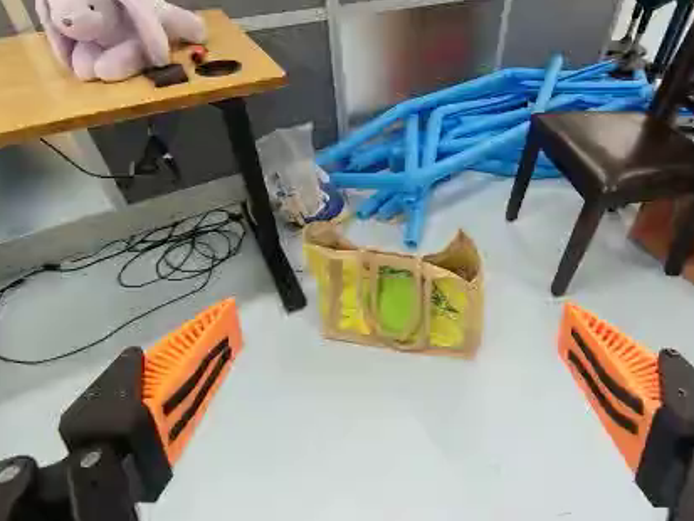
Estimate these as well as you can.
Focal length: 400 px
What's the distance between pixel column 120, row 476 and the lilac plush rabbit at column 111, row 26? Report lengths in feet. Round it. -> Roughly 3 feet.
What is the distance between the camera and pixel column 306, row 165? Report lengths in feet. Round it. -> I'd estimate 5 feet.
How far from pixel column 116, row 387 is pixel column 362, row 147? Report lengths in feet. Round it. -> About 5 feet apart.
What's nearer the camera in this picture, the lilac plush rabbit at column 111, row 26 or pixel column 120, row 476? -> Pretty sure it's pixel column 120, row 476.
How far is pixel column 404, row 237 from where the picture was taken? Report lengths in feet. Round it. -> Pixel column 404, row 237 sits about 5 feet away.
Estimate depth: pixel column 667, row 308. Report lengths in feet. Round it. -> I'd estimate 4 feet.
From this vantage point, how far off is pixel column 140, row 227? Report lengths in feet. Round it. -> The depth is 5 feet.
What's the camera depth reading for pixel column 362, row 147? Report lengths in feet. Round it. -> Roughly 6 feet.
